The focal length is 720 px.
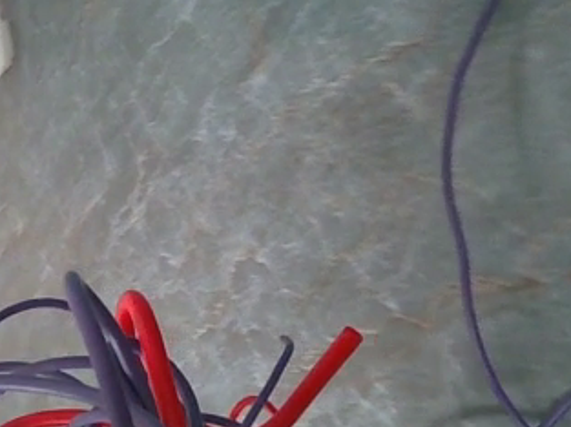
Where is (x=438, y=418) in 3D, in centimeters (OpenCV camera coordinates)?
(3.4, 4.7, 16.7)

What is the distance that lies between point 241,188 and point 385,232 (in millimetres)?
55

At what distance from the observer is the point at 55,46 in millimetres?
292

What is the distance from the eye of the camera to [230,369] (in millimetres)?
229

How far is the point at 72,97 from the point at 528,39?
0.202 meters

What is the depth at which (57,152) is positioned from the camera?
30.8 centimetres

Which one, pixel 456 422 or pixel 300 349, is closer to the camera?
pixel 456 422

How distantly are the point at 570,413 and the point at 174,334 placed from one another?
0.145m

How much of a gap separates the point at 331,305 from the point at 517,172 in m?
0.064

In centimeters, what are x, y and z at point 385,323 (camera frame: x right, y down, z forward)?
(2.3, 2.6, 17.5)

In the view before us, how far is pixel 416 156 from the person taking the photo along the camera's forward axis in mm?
161

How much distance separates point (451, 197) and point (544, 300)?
0.027 meters

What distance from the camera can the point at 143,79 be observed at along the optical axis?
0.242m

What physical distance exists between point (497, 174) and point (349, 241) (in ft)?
0.147

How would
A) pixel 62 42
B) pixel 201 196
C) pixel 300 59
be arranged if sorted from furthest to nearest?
pixel 62 42
pixel 201 196
pixel 300 59

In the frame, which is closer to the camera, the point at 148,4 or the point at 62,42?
the point at 148,4

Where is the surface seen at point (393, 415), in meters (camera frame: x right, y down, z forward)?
(0.026, 0.049, 0.178)

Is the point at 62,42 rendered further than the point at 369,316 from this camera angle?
Yes

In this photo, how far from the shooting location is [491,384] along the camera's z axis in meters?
0.155

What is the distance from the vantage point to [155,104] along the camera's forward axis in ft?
0.783

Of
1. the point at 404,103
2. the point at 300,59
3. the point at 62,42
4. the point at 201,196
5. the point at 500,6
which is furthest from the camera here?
the point at 62,42

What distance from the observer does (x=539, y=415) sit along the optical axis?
148mm

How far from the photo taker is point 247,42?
0.197 metres
